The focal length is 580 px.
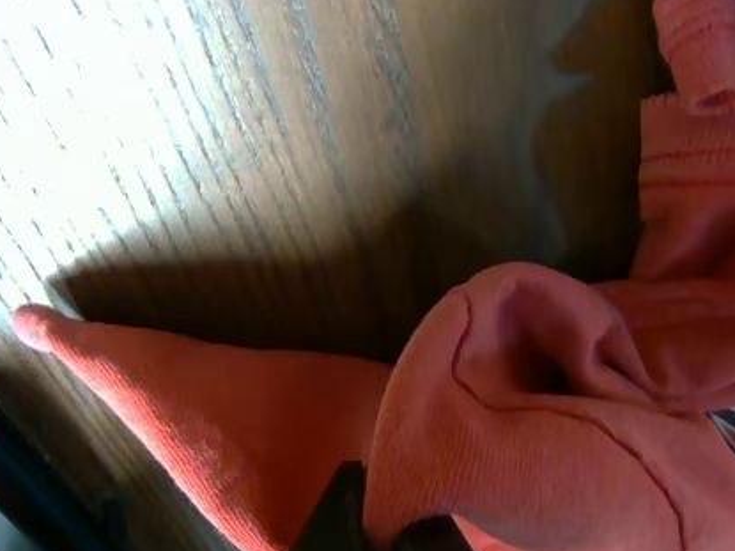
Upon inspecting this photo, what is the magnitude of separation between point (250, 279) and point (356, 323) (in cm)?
3.5

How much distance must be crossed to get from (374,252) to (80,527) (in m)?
0.137

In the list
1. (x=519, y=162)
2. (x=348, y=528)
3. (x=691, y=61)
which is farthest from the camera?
(x=519, y=162)

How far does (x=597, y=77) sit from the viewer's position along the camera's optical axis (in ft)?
0.479

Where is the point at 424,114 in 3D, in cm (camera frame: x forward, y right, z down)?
(14.6, 1.4, -4.1)

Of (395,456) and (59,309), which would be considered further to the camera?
(59,309)

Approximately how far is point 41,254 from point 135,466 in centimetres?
8.2

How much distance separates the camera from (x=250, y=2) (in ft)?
0.426

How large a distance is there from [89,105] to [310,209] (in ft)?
0.191

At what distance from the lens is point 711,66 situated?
0.125 m

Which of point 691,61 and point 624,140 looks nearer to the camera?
point 691,61

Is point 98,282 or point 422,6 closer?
point 422,6

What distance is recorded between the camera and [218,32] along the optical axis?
5.19 inches

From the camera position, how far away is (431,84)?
143 millimetres

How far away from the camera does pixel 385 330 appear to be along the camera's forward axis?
177 mm

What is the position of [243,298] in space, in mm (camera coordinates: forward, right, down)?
(167, -36, 7)

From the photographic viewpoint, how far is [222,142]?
14.4cm

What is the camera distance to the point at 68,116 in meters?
0.137

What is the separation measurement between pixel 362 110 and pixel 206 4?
0.042m

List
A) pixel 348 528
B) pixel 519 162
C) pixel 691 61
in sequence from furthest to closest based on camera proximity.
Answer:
pixel 519 162 → pixel 691 61 → pixel 348 528

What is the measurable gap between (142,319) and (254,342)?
1.28 inches

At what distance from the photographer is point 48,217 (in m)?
0.149

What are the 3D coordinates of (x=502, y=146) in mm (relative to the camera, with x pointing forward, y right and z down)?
(152, 36, -34)
